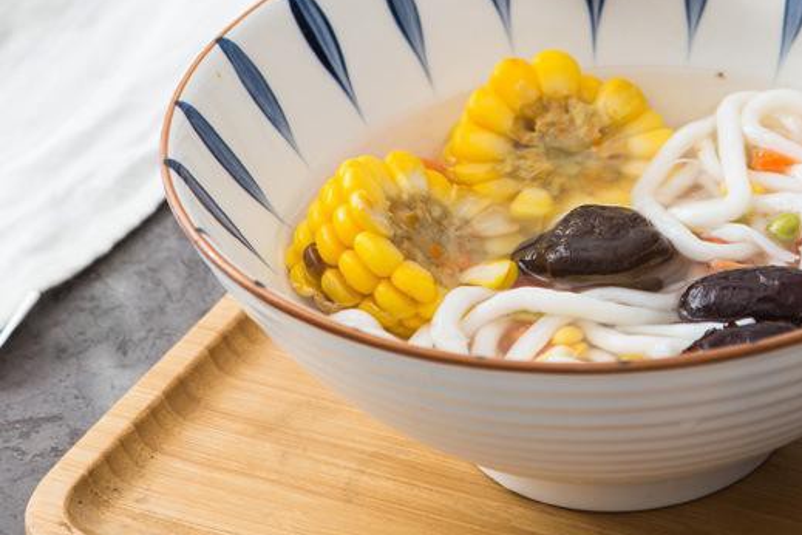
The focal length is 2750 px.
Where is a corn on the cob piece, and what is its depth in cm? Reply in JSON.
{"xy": [390, 238], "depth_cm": 63.4}
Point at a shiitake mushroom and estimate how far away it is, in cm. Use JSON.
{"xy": [762, 296], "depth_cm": 57.9}
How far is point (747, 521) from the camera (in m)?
0.595
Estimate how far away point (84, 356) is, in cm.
68.1
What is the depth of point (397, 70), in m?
0.686
